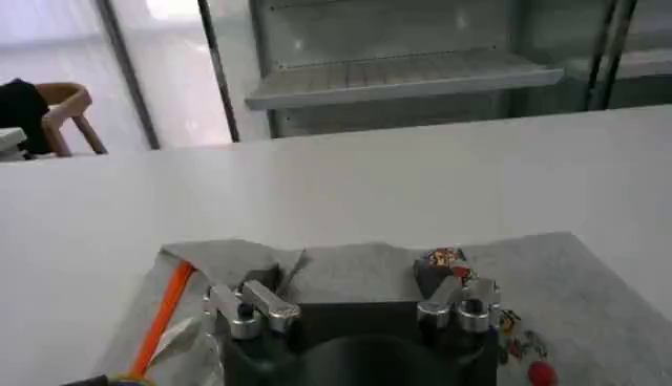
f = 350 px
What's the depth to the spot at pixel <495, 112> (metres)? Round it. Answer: Depth: 1.34 m.
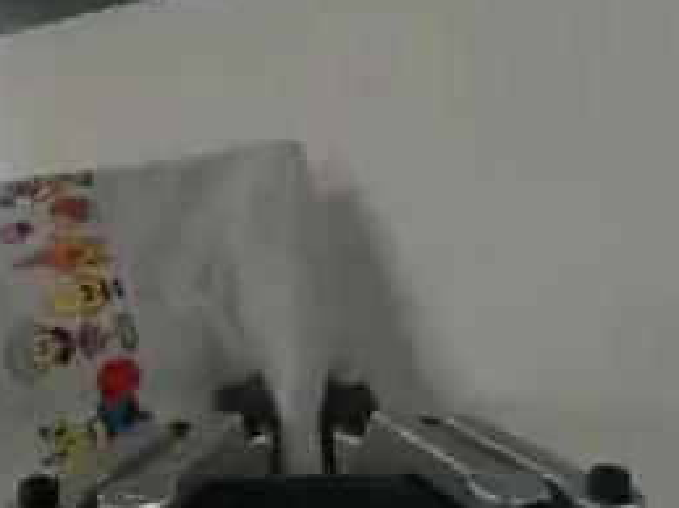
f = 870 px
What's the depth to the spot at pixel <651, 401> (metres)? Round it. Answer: Depth: 0.22 m.
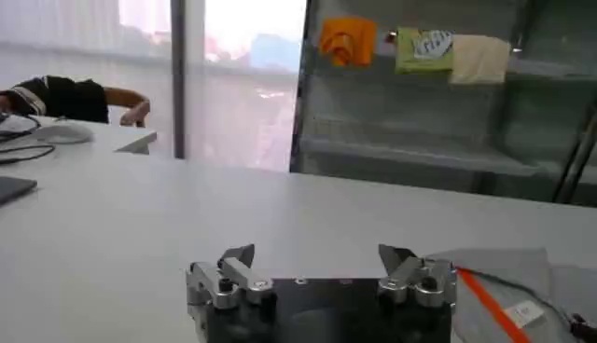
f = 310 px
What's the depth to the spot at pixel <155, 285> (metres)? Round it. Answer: Depth: 0.29 m.
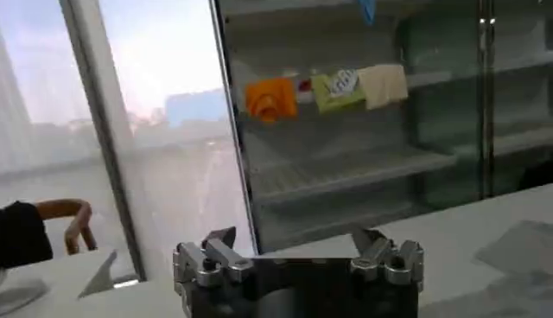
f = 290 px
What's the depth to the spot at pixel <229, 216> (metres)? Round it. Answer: Depth: 1.70 m.
